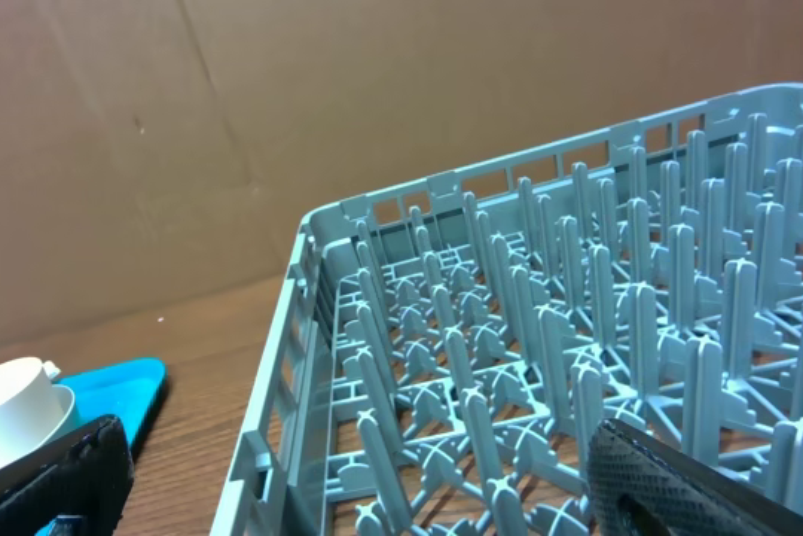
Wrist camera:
For the dish rack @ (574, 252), what's the left/right correction for the gripper?
Answer:
right 16.9 cm
What's the remaining forward stroke to the dish rack?
Answer:
27.7 cm
